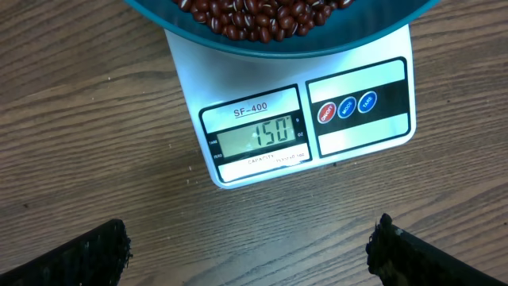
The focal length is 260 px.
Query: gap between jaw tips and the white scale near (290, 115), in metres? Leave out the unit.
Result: 0.100
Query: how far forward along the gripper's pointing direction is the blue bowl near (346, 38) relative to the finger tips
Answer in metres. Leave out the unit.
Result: 0.036
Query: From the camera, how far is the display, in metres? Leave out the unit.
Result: 0.179
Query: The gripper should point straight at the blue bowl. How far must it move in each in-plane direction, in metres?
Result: 0.036 right, 0.065 up
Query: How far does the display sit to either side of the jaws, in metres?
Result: 0.013 right
